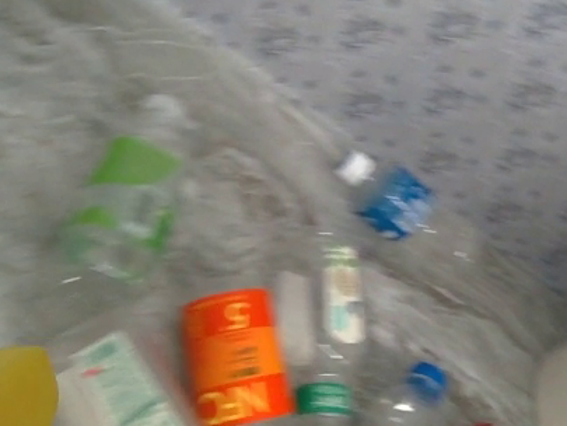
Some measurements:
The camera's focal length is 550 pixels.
Where along the depth axis is the surface at x=93, y=166, counting from the camera? No need to be exact. Answer in a sentence.
From the lens, the surface at x=93, y=166 is about 40 cm away.
Straight-line distance, the surface at x=385, y=16 to the surface at x=340, y=412? No need to be exact. Answer in a sentence.
The distance of the surface at x=385, y=16 from the surface at x=340, y=412 is about 35 cm.
Tell me the distance from the camera to the surface at x=479, y=195. No need to be exact. Answer in a sentence.
The depth of the surface at x=479, y=195 is 65 cm.
Depth check: which is nearer the camera, the surface at x=408, y=402 or the surface at x=340, y=412? Answer in a sentence.
Measured from the camera, the closer of the surface at x=408, y=402 and the surface at x=340, y=412 is the surface at x=340, y=412.
What's the depth to the surface at x=56, y=77? No need to be exact. Answer in a sentence.
The surface at x=56, y=77 appears at a camera distance of 41 cm.
